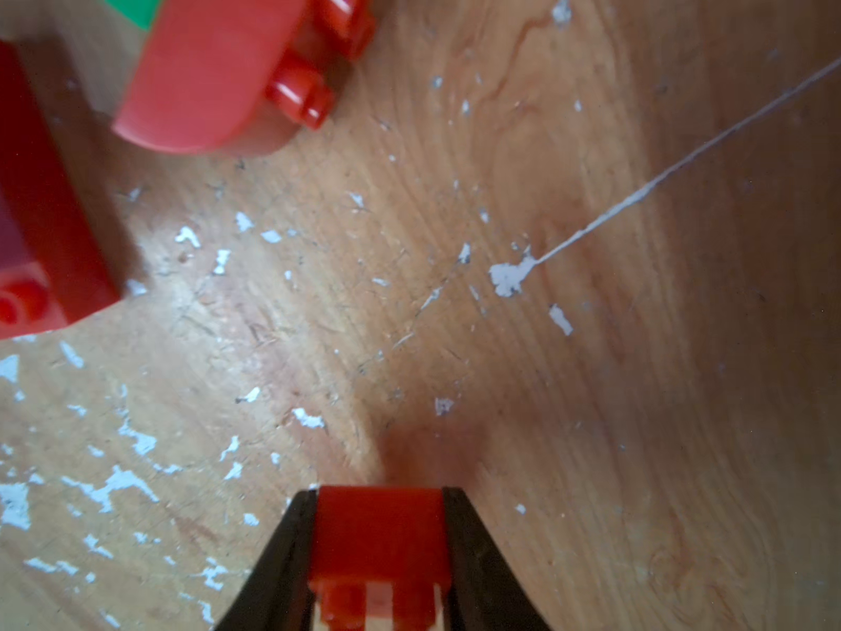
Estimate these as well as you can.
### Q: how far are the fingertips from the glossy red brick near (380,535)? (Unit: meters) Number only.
0.018

